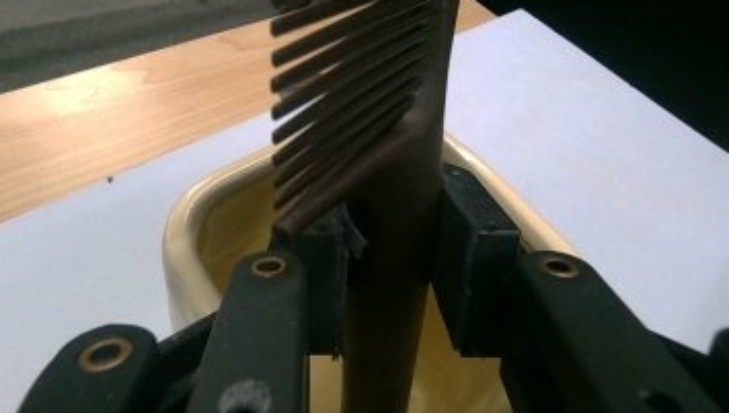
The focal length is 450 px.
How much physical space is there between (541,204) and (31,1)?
4.939 feet

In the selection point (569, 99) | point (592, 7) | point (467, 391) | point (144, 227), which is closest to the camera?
point (467, 391)

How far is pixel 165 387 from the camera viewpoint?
0.063 meters

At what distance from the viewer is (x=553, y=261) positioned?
0.078m

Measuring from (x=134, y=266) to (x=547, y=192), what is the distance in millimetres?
243

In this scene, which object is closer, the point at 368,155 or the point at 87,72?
the point at 368,155

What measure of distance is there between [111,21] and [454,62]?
125.6 cm

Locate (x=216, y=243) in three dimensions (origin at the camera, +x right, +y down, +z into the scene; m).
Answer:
(-0.035, 0.009, 0.105)

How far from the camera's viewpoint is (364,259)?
93 mm

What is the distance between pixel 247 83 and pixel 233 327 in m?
0.272

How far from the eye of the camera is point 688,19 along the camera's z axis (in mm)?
850

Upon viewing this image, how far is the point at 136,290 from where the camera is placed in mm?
186

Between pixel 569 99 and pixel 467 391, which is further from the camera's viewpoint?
pixel 569 99

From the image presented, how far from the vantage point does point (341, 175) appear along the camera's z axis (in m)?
0.080

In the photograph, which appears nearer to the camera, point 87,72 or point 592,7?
point 87,72

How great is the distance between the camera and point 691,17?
2.774 feet

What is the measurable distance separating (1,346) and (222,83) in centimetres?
19.8

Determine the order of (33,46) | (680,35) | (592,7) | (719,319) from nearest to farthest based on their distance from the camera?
1. (719,319)
2. (680,35)
3. (592,7)
4. (33,46)

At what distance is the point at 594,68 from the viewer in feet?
1.321

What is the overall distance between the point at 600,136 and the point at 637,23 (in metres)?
0.758

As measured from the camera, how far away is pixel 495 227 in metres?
0.080

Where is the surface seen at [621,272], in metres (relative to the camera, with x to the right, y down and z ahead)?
(0.149, 0.038, 0.269)

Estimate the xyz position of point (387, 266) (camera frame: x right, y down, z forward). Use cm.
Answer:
(0.5, 1.2, 9.4)
